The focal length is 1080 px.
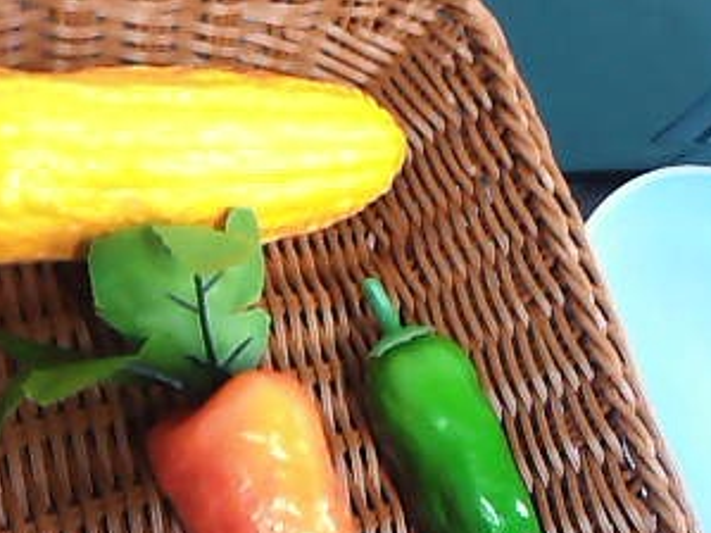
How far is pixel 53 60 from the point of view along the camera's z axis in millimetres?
288

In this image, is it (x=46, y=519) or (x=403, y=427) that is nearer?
(x=46, y=519)

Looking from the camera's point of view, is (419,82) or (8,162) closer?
(8,162)

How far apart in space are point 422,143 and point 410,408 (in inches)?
3.48

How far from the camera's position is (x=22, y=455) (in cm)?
26.4

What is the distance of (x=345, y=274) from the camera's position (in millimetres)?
329

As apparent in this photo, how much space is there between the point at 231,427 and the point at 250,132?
0.074 m

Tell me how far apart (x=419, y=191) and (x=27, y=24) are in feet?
0.390

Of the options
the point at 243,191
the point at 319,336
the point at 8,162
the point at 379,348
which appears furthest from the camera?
the point at 319,336

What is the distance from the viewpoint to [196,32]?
0.300m

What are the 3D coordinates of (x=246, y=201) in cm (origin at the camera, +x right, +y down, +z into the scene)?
(-2.7, -1.6, 27.3)

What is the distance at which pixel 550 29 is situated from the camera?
1.408 ft

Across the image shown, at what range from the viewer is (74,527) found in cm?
26.1

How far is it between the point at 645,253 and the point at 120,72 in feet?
0.730

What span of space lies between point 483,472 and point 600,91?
202 mm

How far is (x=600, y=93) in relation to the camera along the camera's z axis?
0.428m

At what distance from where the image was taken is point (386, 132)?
1.013 ft

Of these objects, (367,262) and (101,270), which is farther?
(367,262)

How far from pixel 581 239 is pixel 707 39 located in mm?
219

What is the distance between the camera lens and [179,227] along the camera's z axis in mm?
252

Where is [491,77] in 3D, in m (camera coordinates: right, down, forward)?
(0.040, -0.056, 0.319)

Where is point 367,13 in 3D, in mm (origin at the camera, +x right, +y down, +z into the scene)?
(4, -73, 319)

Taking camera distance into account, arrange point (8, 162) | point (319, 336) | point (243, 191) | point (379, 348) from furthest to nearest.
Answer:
point (319, 336), point (379, 348), point (243, 191), point (8, 162)
